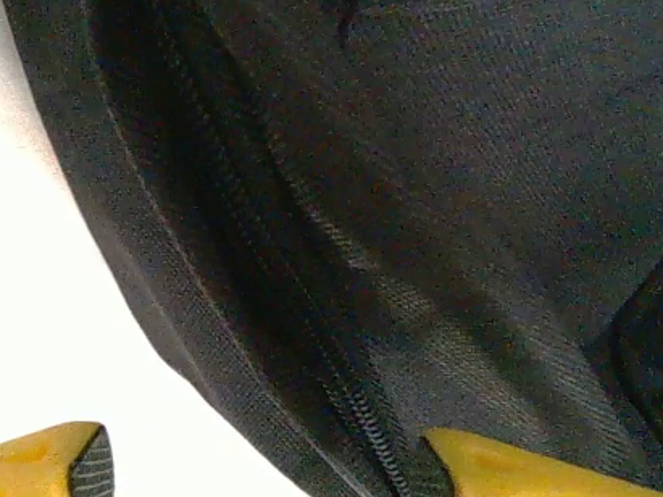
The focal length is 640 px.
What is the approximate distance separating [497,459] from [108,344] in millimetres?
147

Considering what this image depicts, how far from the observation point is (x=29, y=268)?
0.174m

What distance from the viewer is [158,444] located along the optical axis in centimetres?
22.3

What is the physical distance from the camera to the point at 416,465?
0.095 m

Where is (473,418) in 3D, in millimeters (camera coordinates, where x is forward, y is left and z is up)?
(137, -29, -35)

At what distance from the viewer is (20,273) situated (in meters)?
0.173

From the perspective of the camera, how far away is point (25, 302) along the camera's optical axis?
17.7 centimetres

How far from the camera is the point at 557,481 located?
0.253 feet

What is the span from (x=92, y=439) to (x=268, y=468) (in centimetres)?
19.0

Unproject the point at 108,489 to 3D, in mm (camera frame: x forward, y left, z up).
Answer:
(93, 33, -36)

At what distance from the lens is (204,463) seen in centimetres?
23.9

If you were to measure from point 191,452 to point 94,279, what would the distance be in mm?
83

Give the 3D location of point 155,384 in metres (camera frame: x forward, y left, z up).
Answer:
(0.214, 0.060, -0.047)

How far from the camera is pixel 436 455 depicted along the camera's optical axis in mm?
86

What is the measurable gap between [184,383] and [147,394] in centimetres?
1.4

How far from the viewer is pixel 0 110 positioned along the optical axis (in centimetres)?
15.6
